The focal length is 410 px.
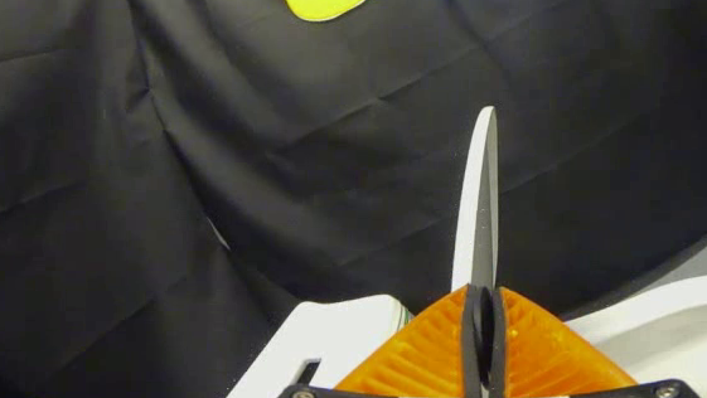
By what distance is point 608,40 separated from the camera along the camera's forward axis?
834 mm

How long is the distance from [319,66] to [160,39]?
0.552 metres

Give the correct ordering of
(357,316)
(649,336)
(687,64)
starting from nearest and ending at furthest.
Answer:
(649,336)
(357,316)
(687,64)

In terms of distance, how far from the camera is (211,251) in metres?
1.140

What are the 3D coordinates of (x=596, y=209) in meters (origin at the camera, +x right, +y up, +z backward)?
(0.641, -0.057, -0.977)

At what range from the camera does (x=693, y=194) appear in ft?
3.039

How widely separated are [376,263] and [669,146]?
905 millimetres

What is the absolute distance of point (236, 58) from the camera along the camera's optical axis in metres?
1.063

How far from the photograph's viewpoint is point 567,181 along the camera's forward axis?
0.967m

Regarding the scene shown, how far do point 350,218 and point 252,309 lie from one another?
0.430 meters

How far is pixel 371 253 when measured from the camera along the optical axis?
112.4 centimetres

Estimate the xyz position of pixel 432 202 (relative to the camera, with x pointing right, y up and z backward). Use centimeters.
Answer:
(20.2, -1.1, -105.2)

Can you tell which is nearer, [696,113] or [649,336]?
[649,336]

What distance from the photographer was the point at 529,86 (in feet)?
3.003

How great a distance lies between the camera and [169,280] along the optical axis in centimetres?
101.6

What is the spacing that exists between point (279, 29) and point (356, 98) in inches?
12.18

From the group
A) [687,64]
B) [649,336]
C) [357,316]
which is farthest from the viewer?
[687,64]

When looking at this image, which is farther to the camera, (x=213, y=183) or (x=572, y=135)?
(x=213, y=183)

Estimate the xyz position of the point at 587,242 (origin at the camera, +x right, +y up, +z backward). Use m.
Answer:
(0.628, -0.164, -1.011)

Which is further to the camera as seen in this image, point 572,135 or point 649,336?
point 572,135

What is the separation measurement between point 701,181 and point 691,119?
0.236 metres

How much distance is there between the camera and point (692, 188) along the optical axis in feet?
3.017

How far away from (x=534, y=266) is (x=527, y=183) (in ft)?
0.917
